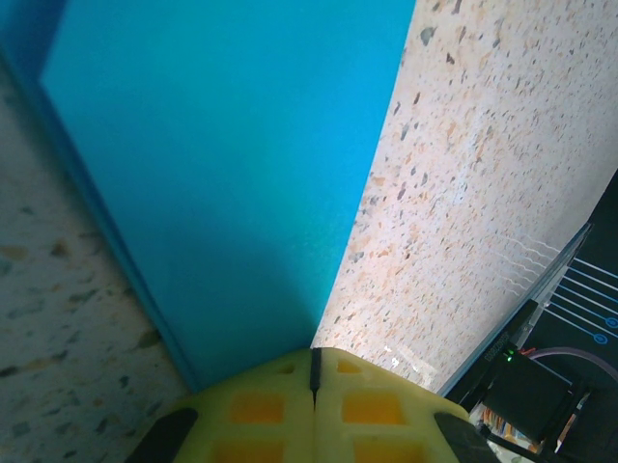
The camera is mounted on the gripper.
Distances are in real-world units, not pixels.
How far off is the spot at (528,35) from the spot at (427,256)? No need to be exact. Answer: 0.07 m
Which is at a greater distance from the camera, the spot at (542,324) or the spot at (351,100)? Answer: Probably the spot at (542,324).
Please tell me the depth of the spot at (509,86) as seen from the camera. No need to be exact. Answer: 0.11 m, roughly.
